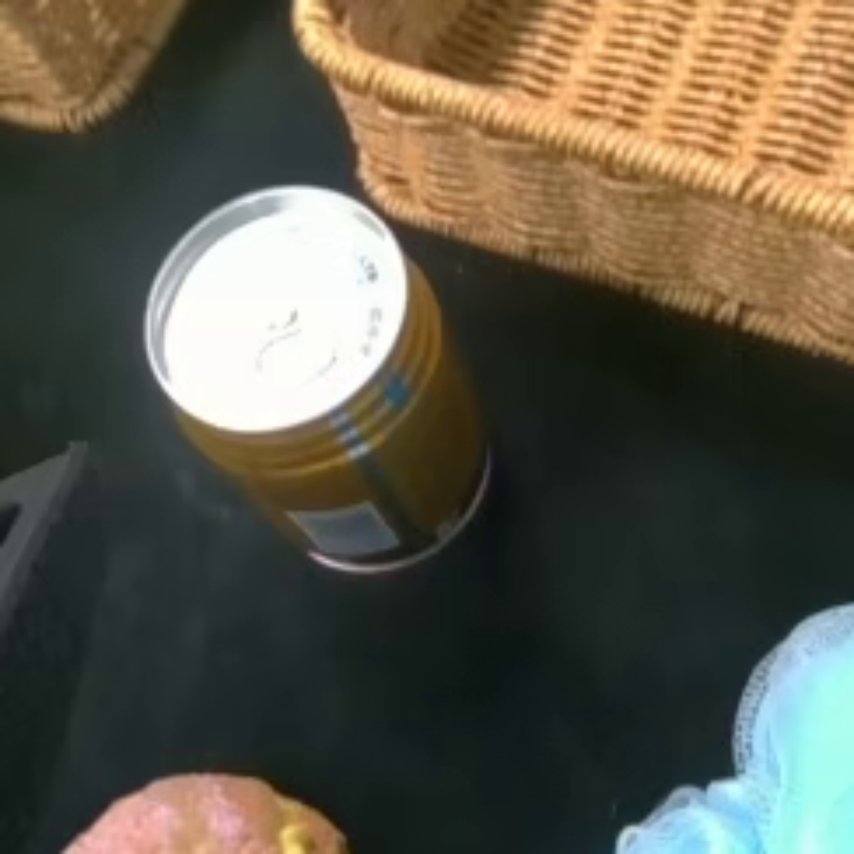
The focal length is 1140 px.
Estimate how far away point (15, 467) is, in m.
0.35
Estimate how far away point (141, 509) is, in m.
0.34
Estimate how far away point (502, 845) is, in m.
0.29
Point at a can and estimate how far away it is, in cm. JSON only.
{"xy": [295, 330], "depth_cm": 24.5}
